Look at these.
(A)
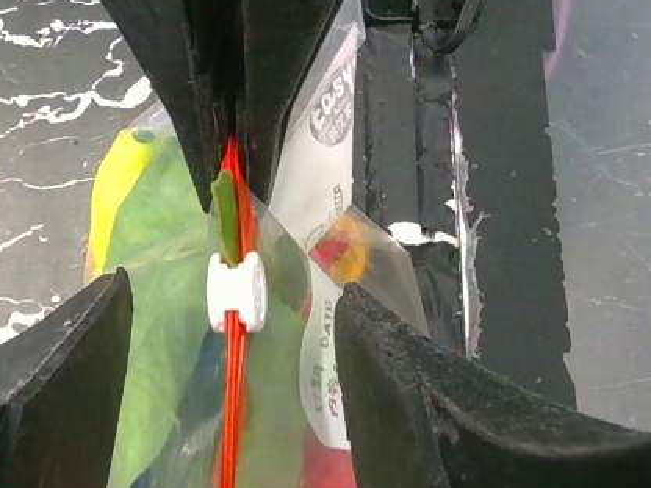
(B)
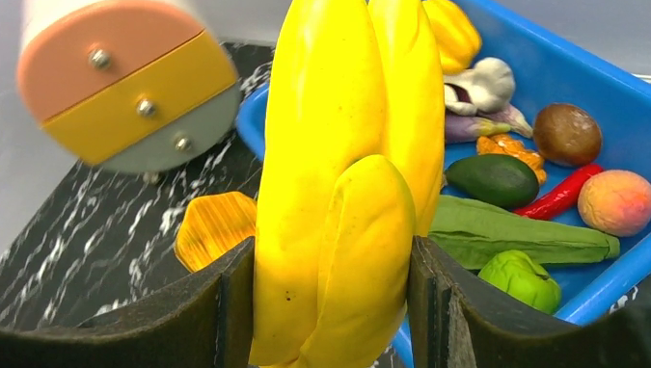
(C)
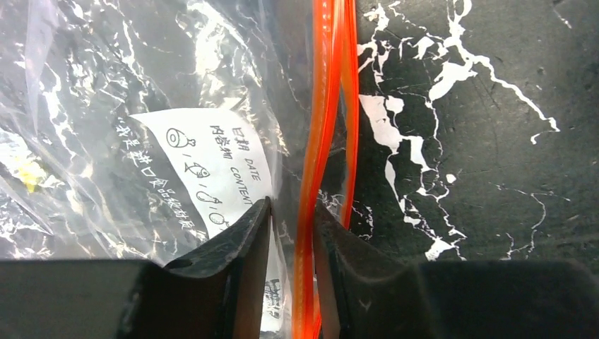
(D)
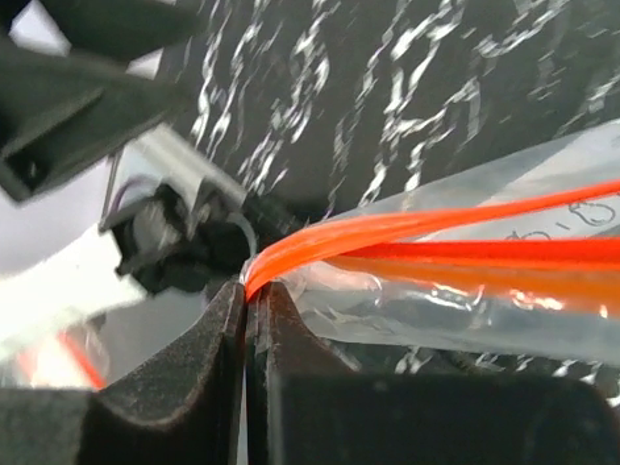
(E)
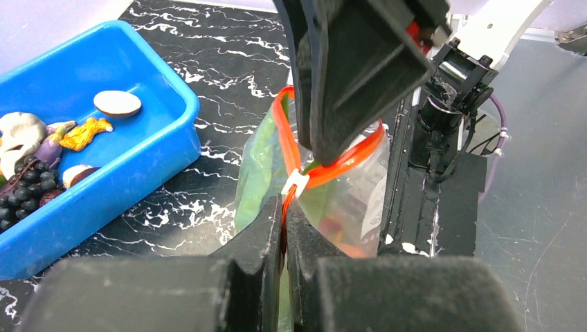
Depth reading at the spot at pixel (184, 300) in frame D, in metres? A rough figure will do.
Depth: 0.69 m.

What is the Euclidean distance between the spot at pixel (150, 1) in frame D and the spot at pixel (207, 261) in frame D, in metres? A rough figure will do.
It comes to 0.26 m.

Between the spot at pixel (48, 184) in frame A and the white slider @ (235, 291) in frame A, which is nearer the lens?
The white slider @ (235, 291) in frame A, it seems.

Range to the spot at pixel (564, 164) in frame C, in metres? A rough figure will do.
Its depth is about 0.13 m.

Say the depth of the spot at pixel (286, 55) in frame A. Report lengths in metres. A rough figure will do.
The camera is 0.12 m from the spot at pixel (286, 55) in frame A.

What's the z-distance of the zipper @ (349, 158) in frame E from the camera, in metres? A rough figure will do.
About 0.18 m.

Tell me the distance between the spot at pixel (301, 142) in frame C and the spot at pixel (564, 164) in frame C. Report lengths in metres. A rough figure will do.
It comes to 0.11 m.

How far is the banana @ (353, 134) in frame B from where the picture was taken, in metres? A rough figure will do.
0.11 m.

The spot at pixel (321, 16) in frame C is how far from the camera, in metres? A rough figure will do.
About 0.13 m from the camera.

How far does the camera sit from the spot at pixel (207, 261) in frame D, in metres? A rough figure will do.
0.51 m or so.

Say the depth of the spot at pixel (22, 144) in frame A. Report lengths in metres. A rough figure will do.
0.38 m, roughly.

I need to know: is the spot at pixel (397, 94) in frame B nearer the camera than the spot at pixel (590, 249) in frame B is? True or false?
True.

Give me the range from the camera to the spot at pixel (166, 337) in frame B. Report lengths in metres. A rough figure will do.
I'd say 0.07 m.

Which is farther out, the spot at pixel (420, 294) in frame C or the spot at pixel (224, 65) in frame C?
The spot at pixel (224, 65) in frame C.

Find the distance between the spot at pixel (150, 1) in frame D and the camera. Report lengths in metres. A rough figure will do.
Roughly 0.30 m.

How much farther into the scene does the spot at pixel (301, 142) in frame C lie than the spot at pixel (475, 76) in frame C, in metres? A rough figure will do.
Roughly 0.03 m.

